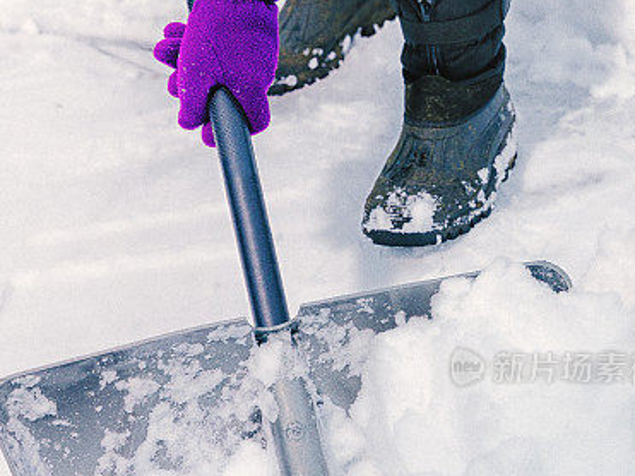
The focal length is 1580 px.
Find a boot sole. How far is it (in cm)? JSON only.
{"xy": [442, 232], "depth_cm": 155.4}
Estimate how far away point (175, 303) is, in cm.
156.1
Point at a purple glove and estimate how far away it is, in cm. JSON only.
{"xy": [226, 40], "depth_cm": 125.0}
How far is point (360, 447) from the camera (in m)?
1.281
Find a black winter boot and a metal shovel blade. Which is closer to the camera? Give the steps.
Black winter boot: at (445, 113), depth ≈ 157.8 cm
Metal shovel blade: at (187, 391), depth ≈ 131.1 cm
Depths: 131.1 < 157.8
Closer to the camera: metal shovel blade
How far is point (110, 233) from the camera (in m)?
1.676
